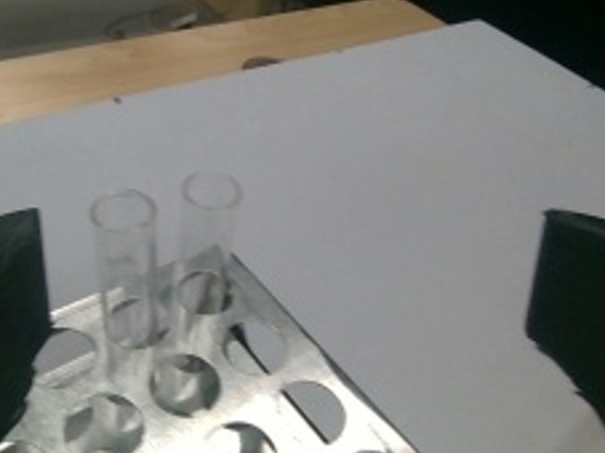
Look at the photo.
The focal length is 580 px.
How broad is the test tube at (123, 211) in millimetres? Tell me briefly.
Best guess: 14 millimeters.
